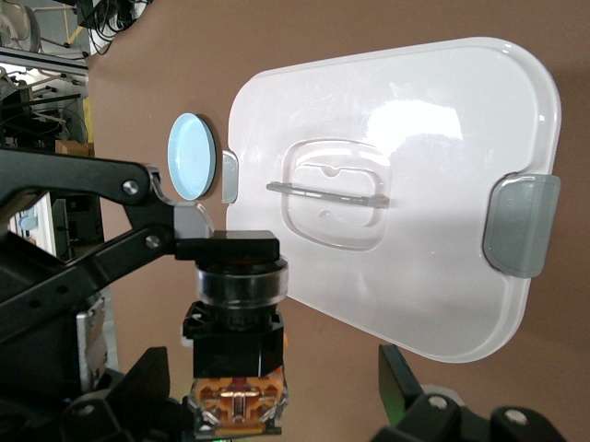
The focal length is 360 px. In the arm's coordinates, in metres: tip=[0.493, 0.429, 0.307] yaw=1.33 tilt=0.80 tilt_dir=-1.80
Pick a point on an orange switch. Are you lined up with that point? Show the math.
Orange switch: at (236, 318)
Where the gripper would land if it went straight down: (273, 352)
Error right in the picture ≈ 0.005 m (as if seen from straight overhead; perspective puts the point's pixel left of the landing spot)
Error up in the picture ≈ 0.025 m
Picture right, in the arm's axes = (cos(yaw), sin(yaw)) = (cos(1.33), sin(1.33)) = (0.238, 0.971)
Picture up, in the arm's axes = (-sin(yaw), cos(yaw)) = (-0.971, 0.238)
Move = error right × picture right + error up × picture up = 0.005 × (0.238, 0.971) + 0.025 × (-0.971, 0.238) = (-0.023, 0.011) m
Target = tip + move = (0.493, 0.429) + (-0.023, 0.011) = (0.470, 0.440) m
Length of the move = √((-0.023)² + 0.011²) = 0.025 m
Lined up (within 0.02 m)? 0.025 ≥ 0.02, so no
